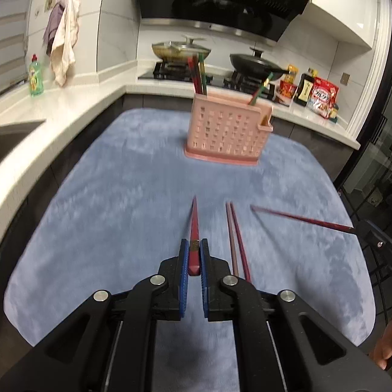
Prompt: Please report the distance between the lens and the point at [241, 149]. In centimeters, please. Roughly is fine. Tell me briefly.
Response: Roughly 41 cm.

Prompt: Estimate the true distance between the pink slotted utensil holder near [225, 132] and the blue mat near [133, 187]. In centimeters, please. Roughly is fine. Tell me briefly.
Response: About 22 cm.

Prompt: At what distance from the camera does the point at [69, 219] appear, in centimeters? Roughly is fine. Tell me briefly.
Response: Looks like 25 cm.

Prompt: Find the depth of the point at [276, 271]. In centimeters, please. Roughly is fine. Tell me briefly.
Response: Maybe 26 cm.

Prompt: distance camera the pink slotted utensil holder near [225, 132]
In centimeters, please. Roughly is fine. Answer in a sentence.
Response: I'd say 38 cm.

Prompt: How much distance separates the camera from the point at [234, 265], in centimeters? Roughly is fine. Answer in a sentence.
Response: Its depth is about 25 cm.

